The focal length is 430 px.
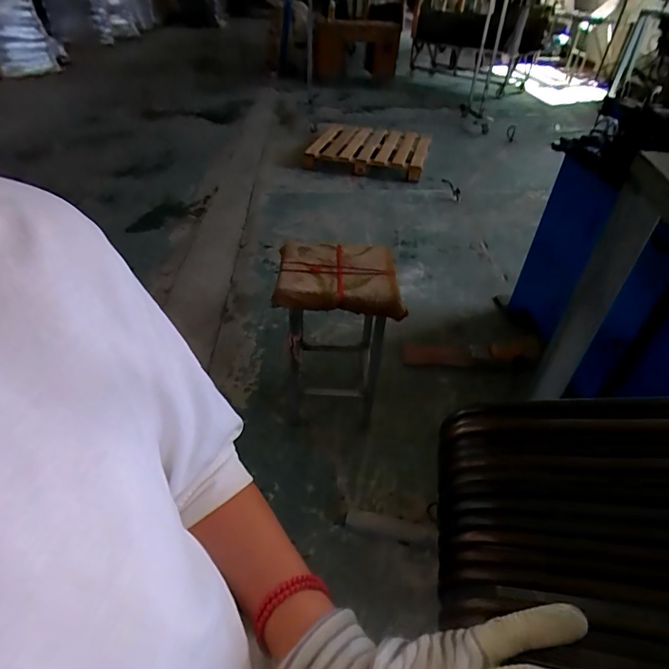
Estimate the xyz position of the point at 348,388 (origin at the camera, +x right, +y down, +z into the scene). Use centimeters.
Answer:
(5.2, 20.7, 165.8)

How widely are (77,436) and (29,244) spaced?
8.1 centimetres

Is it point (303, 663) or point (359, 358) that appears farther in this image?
point (359, 358)

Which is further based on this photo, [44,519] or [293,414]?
[293,414]

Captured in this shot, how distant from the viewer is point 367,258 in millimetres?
1450

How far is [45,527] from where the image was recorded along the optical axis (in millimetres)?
154

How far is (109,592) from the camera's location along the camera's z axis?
165mm

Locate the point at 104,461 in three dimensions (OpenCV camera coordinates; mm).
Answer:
(-99, 55, 186)

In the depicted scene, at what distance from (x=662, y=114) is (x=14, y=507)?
1.891m

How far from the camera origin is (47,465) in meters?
0.162

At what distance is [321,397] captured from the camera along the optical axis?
168.0 cm

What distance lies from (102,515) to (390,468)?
1.597 metres

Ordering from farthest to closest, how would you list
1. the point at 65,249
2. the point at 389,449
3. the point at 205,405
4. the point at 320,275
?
the point at 389,449, the point at 320,275, the point at 205,405, the point at 65,249

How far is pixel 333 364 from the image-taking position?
1757 millimetres

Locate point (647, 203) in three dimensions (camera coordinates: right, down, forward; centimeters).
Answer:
(46.6, -19.4, 63.9)

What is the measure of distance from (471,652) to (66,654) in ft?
0.608

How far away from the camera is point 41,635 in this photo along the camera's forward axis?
0.471 feet

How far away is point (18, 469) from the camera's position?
0.502ft

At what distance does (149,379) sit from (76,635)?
0.391 feet

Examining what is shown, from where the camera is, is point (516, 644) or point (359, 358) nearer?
point (516, 644)

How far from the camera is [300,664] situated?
0.783ft

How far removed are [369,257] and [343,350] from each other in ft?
1.581

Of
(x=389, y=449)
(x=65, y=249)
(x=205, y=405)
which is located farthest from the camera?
(x=389, y=449)
